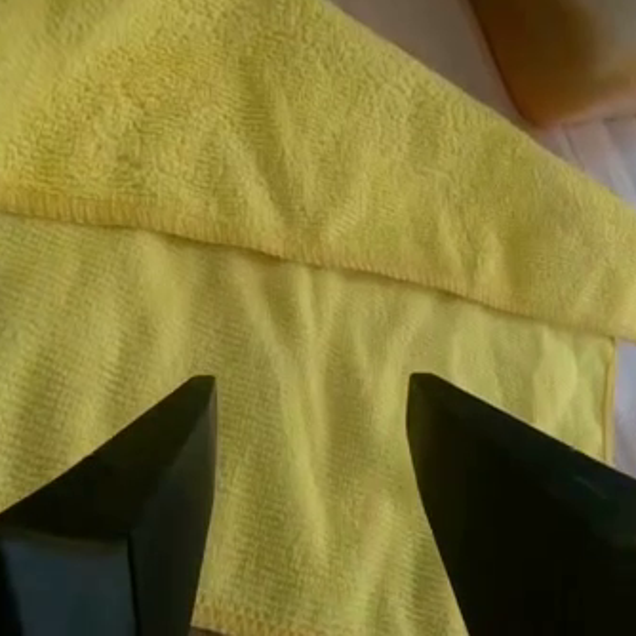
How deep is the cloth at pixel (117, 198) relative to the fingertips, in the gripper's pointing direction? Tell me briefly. Roughly 0.062 metres.
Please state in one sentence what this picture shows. The picture shows a yellow cloth, partly folded over itself, beneath the two black fingers of a gripper.
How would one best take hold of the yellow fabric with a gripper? Pinch a fold or stitched edge.
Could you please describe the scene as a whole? A yellow textile with stitched edges fills most of the view, with its upper portion folded over the rest. Two dark gripper fingers extend in from the lower left and lower right. A pale surface and part of a smooth orange-brown object are visible at the upper right.
